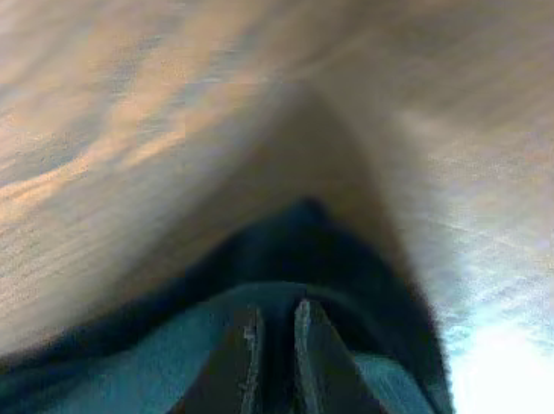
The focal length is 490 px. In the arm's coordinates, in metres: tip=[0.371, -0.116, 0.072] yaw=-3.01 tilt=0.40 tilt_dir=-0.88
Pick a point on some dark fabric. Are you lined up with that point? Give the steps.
Dark fabric: at (284, 261)
Spot straight below the gripper: (330, 237)
Error right in the image ≈ -0.016 m
Error up in the image ≈ -0.010 m
Image right, in the arm's axes = (cos(yaw), sin(yaw)) = (cos(-3.01), sin(-3.01)) = (-0.991, -0.131)
Image up, in the arm's axes = (-sin(yaw), cos(yaw)) = (0.131, -0.991)
Move = error right × image right + error up × image up = -0.016 × (-0.991, -0.131) + (-0.010) × (0.131, -0.991) = (0.015, 0.012) m
New position = tip + move = (0.371, -0.116) + (0.015, 0.012) = (0.386, -0.104) m
Length of the move = √(0.015² + 0.012²) = 0.019 m
Lined up (within 0.02 m)? 0.019 < 0.02, so yes
